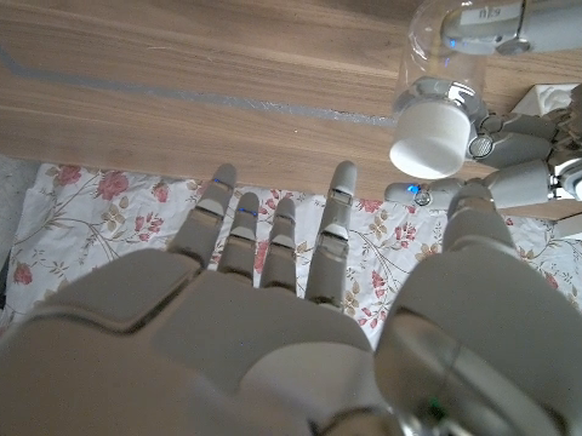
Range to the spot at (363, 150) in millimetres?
457 millimeters from the camera.

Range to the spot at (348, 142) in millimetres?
442 millimeters from the camera.

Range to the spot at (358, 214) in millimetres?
635 millimeters from the camera.

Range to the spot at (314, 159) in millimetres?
494 millimeters from the camera.

